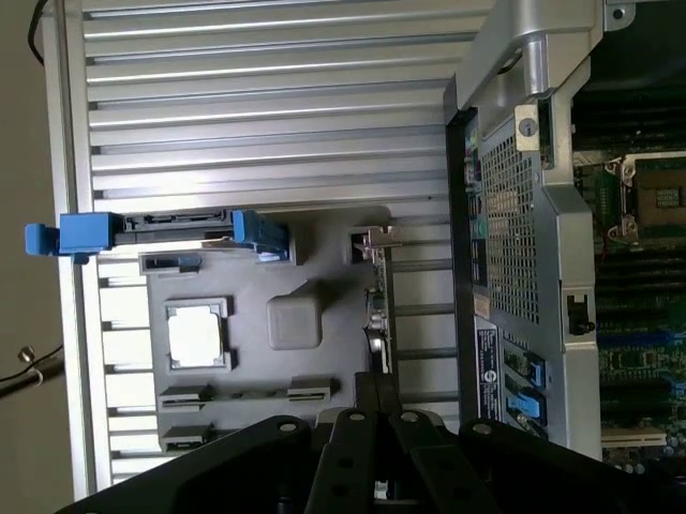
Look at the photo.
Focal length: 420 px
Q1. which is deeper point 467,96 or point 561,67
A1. Point 467,96 is the farther one.

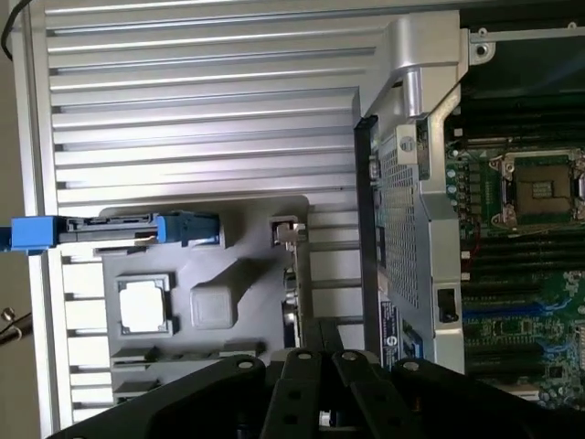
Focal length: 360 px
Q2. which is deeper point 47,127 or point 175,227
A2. Point 47,127 is the farther one.

